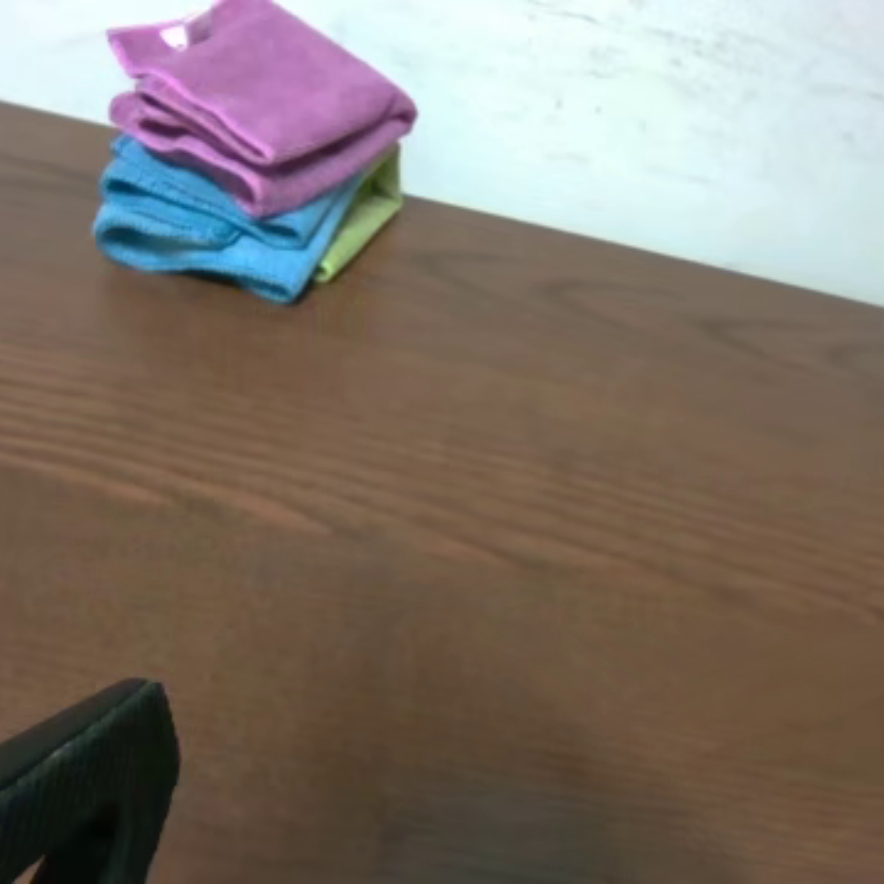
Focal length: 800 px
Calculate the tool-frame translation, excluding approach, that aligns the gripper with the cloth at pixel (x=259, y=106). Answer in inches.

5.6 to the left, then 1.9 up

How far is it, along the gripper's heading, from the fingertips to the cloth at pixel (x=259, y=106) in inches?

14.8

